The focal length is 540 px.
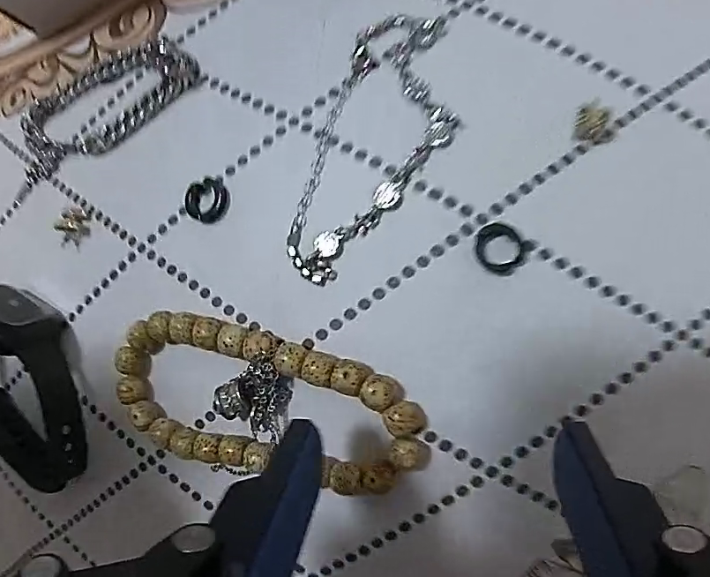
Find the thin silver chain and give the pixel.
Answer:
[369,144]

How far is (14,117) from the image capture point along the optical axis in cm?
19.0

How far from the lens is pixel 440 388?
140mm

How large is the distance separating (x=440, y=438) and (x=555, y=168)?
0.258ft

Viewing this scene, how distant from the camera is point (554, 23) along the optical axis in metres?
0.138

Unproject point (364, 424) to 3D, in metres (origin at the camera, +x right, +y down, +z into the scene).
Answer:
(0.002, 0.037, 0.144)

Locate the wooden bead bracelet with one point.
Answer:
[265,391]

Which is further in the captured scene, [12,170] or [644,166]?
[12,170]

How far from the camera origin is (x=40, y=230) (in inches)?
7.08

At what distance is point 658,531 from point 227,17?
18.6cm

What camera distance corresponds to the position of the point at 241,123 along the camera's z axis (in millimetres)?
160

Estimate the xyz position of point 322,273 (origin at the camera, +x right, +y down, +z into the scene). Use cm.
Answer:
(-0.9, -0.4, 14.9)

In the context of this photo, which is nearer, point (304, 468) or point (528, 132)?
point (304, 468)

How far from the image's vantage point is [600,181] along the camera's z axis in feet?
0.434

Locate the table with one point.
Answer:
(706,226)

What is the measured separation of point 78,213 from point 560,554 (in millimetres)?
188

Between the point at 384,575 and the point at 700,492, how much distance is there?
92mm

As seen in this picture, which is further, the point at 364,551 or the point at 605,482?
the point at 364,551

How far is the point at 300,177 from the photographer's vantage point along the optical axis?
0.154 metres

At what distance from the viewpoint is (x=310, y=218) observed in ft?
0.498
